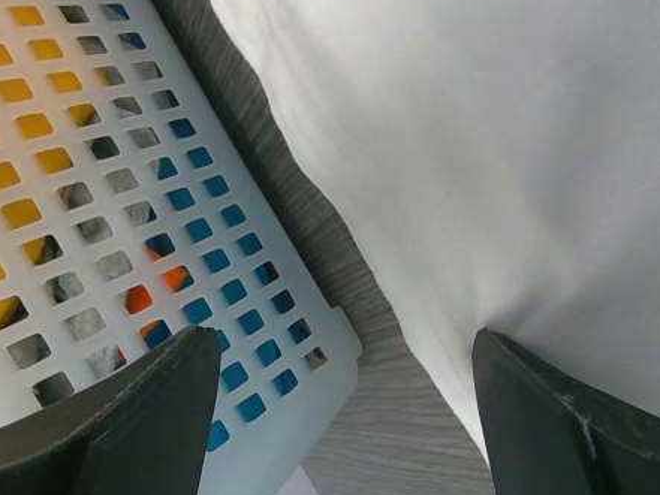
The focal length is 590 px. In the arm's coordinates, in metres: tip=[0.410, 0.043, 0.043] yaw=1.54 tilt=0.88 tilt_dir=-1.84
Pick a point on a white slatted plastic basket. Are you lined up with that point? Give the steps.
White slatted plastic basket: pixel (14, 129)
Spot straight below the gripper: (419, 292)
Offset right in the image ≈ -0.080 m
Offset up in the image ≈ 0.041 m
Image right, in the arm's axes = (cos(yaw), sin(yaw)) = (cos(1.54), sin(1.54)) = (0.031, 1.000)
Image up, in the arm's axes = (-sin(yaw), cos(yaw)) = (-1.000, 0.031)
Move = offset right × image right + offset up × image up = -0.080 × (0.031, 1.000) + 0.041 × (-1.000, 0.031) = (-0.043, -0.079) m
Goal = tip + move = (0.410, 0.043) + (-0.043, -0.079) = (0.367, -0.036) m
Distance to move = √((-0.043)² + (-0.079)²) = 0.090 m
Lined up (within 0.02 m)? 0.090 ≥ 0.02, so no
